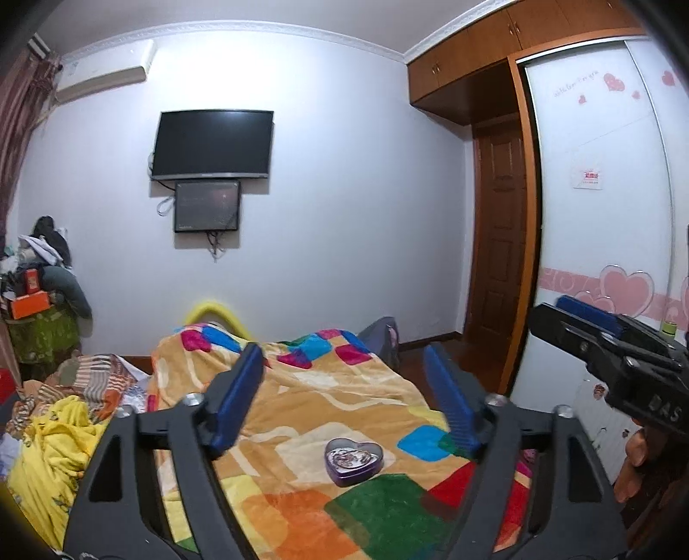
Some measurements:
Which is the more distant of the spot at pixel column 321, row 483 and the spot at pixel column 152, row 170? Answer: spot at pixel column 152, row 170
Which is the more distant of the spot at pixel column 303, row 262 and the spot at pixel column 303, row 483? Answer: spot at pixel column 303, row 262
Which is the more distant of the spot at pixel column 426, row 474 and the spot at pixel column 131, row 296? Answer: spot at pixel column 131, row 296
